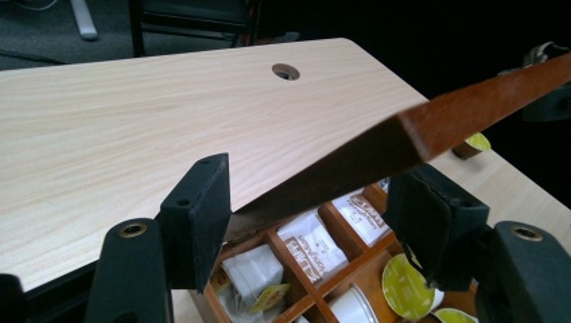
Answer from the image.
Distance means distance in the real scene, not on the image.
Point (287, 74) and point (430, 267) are 18.1 in apart.
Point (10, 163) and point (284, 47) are 17.4 in apart.
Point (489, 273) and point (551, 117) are 8.3 in apart.
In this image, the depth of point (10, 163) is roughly 10.4 in.
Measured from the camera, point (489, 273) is 2.5 in away.
